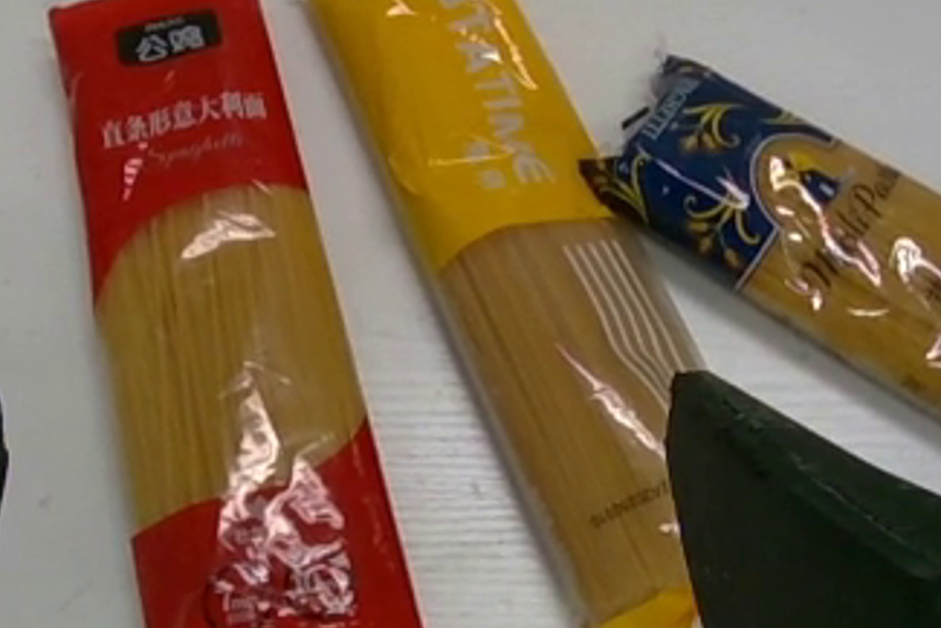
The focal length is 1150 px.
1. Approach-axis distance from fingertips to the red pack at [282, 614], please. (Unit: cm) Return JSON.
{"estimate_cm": 5.4}
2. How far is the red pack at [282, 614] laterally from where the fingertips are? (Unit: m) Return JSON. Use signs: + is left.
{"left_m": 0.021}
